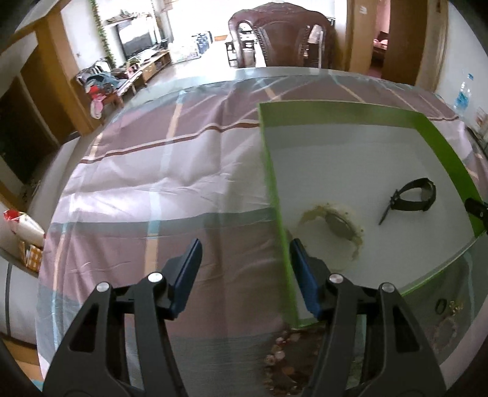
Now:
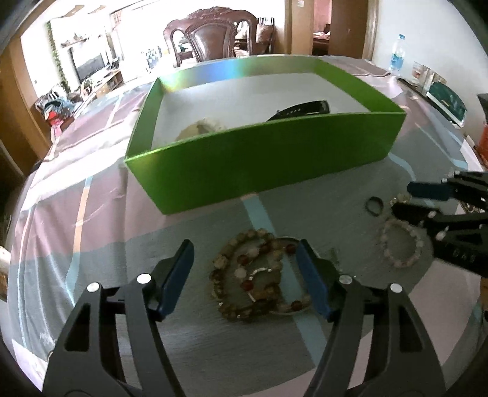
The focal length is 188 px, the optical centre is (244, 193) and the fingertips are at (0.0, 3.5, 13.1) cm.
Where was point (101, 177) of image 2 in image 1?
[176, 232]
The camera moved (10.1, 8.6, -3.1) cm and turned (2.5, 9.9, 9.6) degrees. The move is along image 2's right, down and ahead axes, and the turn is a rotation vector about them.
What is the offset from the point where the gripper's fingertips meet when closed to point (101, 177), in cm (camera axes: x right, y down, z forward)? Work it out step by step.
In image 1: (176, 232)
Lens distortion: too large to triangulate
Depth by eye ≈ 20.3 cm
Right of the camera ≈ -19.7 cm
Down from the camera ≈ -2.2 cm
From the fingertips = (right, down, depth) - fingertips = (-19.7, -2.2, 20.3) - (0.0, 3.5, 13.1) = (-19.7, -5.7, 7.2) cm
Between the fingers? no
